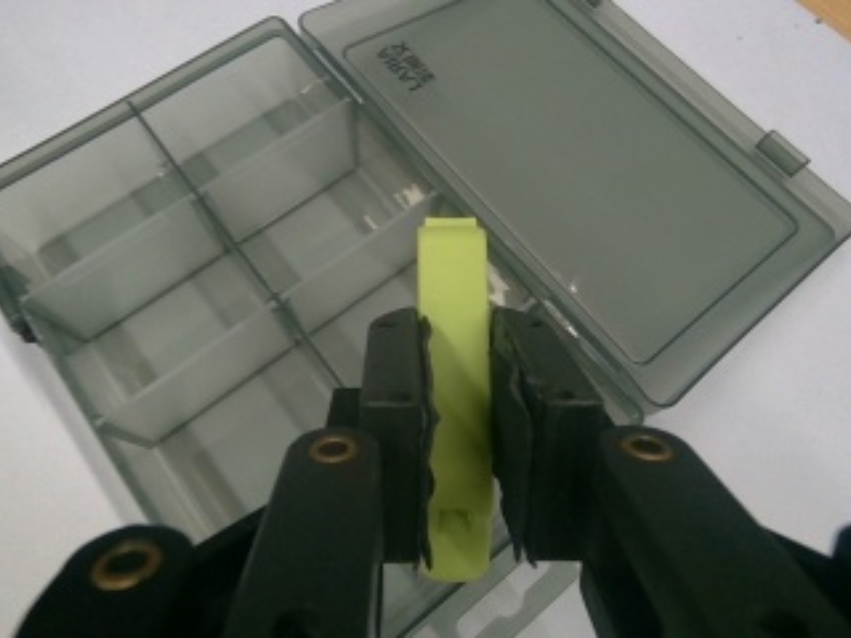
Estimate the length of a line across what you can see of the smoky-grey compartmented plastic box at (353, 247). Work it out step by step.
True span ~ 28.9 cm
Edge pixels: (27, 334), (777, 135)
Span in the image = sqrt((777 - 27)**2 + (334 - 135)**2) = 776 px
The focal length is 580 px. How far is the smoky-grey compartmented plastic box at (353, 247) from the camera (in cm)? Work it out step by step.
Depth = focal length * true span / span in the image = 580 * 28.9 / 776 = 21.6 cm
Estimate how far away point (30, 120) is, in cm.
24.9
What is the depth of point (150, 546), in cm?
5.8
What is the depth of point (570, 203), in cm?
23.4
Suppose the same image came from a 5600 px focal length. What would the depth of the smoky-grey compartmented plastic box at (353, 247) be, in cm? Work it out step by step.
Depth = focal length * true span / span in the image = 5600 * 28.9 / 776 = 208.6 cm
